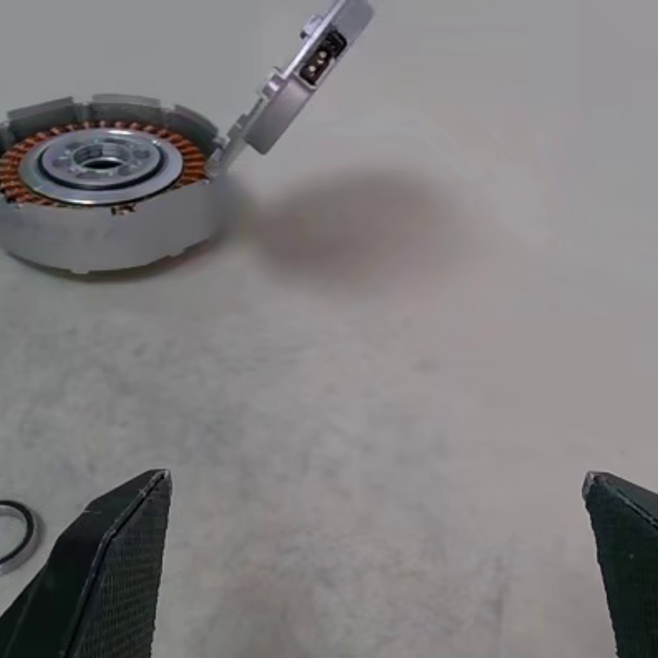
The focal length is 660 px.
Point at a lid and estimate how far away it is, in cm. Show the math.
Position in the image: (332, 33)
Endpoints: (272, 75), (308, 102)
Size in the image = sqrt((308 - 272)^2 + (102 - 75)^2) = 45 px
Physical size: about 1.2 cm
Depth = focal length * physical size / size in the image = 660 * 1.2 / 45 = 17.6 cm
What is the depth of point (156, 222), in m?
0.213
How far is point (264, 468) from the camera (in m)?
0.169
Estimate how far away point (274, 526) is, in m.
0.157
